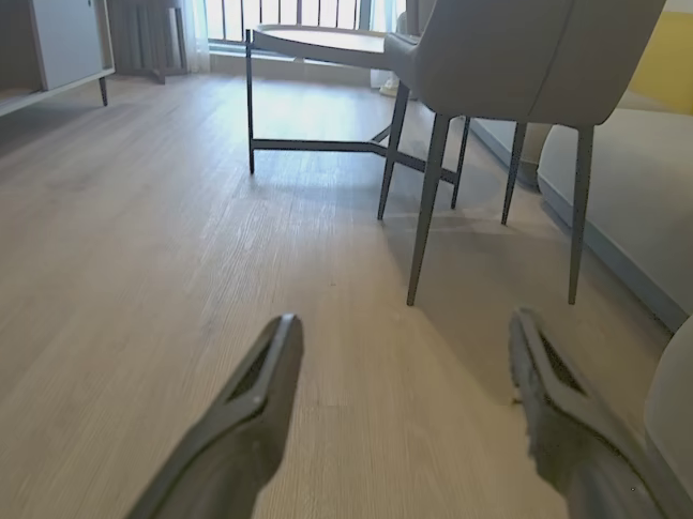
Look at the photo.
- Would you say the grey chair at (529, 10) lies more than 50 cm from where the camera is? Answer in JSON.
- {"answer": true}
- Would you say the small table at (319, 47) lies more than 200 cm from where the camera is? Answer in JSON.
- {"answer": false}
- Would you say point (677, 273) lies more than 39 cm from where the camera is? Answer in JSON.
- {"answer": true}
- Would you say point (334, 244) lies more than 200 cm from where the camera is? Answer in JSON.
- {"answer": false}
